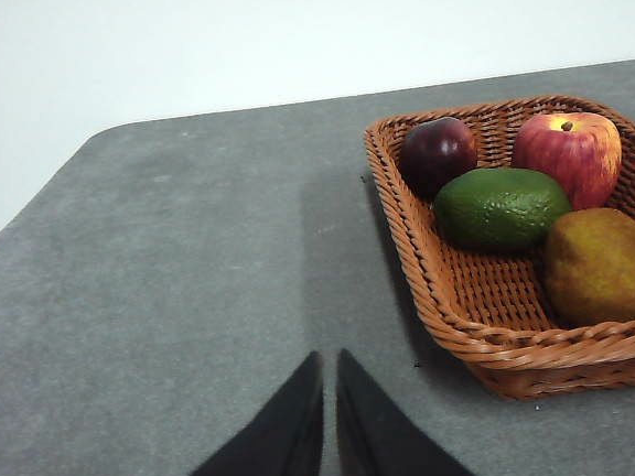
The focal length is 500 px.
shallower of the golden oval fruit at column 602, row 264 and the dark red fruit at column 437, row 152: the golden oval fruit
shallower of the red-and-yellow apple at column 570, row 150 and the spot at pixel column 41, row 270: the red-and-yellow apple at column 570, row 150
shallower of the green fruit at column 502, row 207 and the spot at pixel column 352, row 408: the spot at pixel column 352, row 408
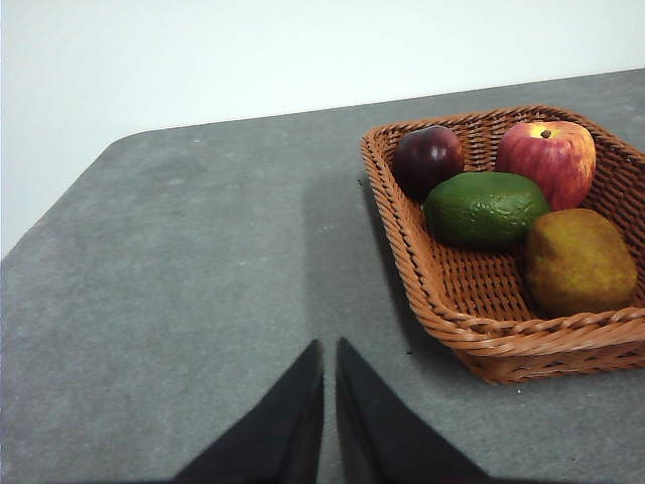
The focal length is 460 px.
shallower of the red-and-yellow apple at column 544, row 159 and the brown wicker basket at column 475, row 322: the brown wicker basket
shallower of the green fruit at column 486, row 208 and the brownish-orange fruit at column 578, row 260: the brownish-orange fruit
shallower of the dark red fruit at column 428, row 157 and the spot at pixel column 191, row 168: the dark red fruit at column 428, row 157
